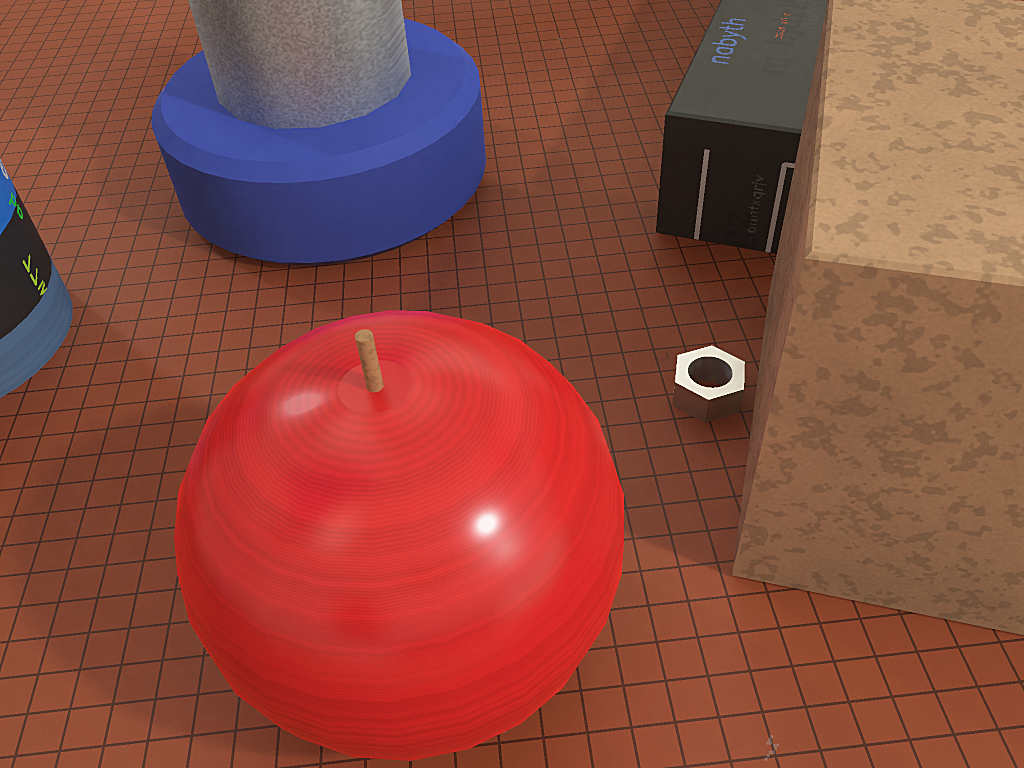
The camera is separated from the spot at pixel (705, 362) by 224 mm.
Of the nut located at (712, 371) and the spot at pixel (977, 371), the more distant from the viewpoint is the nut located at (712, 371).
The camera sees the spot at pixel (849, 524) at a depth of 167 mm.
Measured from the camera, the spot at pixel (680, 171) is 253 mm away.
The spot at pixel (309, 408) has a depth from the camera of 133 mm.
The distance between the lens and the spot at pixel (900, 89) is 159 mm.
The estimated distance from the spot at pixel (680, 171) to the nut located at (712, 371) is 62 mm.
